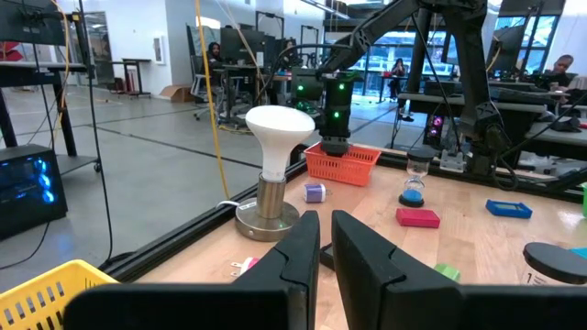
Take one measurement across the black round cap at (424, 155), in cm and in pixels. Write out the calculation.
True span ≈ 4.8 cm
Opposite edges: (407, 155), (435, 155)
Span in the image = 435 − 407 = 28 px
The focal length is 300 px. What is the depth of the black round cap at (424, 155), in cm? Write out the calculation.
Depth = focal length × true span / span in the image = 300 × 4.8 / 28 = 51.4 cm
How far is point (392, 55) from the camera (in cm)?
449.6
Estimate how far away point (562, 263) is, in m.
0.238
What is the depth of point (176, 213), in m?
2.016
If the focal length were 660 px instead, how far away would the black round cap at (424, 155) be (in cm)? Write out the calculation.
Depth = focal length × true span / span in the image = 660 × 4.8 / 28 = 113.1 cm
